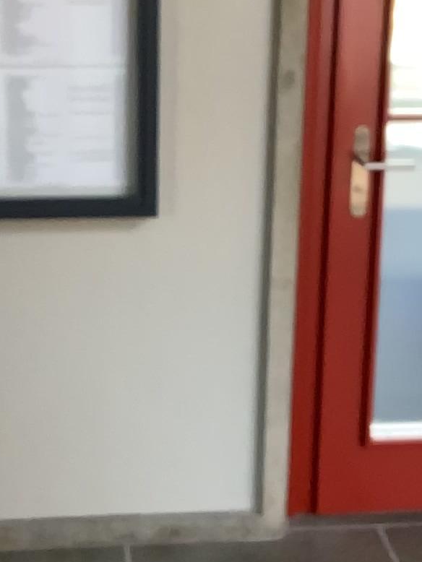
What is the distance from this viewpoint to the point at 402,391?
3179 millimetres

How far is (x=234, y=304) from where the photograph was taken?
297cm

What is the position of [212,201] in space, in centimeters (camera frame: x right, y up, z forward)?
(1, 20, 288)

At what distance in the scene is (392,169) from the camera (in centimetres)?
297

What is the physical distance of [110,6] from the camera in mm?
2687

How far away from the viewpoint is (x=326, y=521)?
3.17 meters

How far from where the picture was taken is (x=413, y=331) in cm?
312

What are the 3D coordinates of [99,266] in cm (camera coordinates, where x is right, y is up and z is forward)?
(-28, 4, 290)

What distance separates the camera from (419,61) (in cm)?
288

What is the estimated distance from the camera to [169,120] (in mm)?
2798

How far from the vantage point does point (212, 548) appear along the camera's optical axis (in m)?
3.05

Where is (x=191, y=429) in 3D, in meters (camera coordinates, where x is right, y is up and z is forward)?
(-0.05, -0.38, 3.07)
